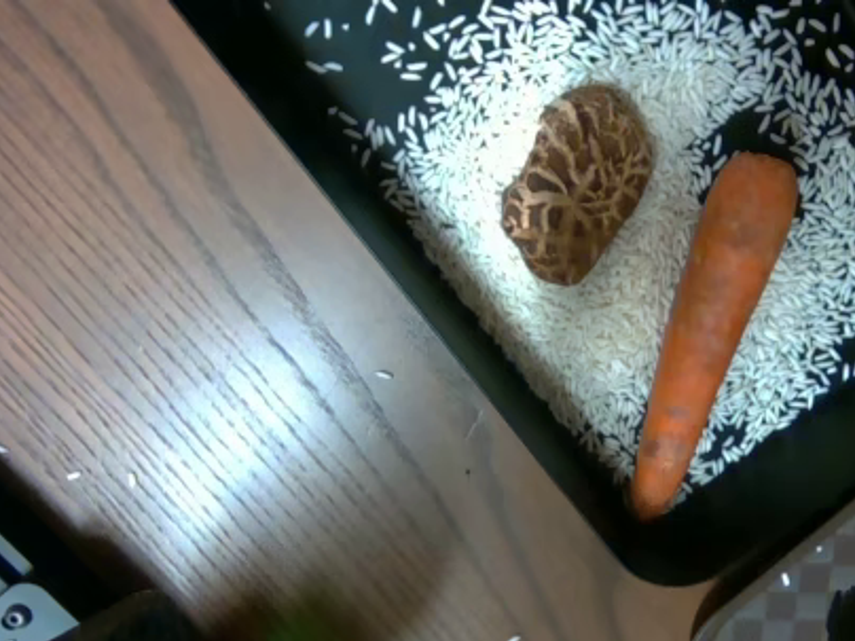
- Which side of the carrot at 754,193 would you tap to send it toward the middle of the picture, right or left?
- right
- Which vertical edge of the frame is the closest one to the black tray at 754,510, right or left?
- right
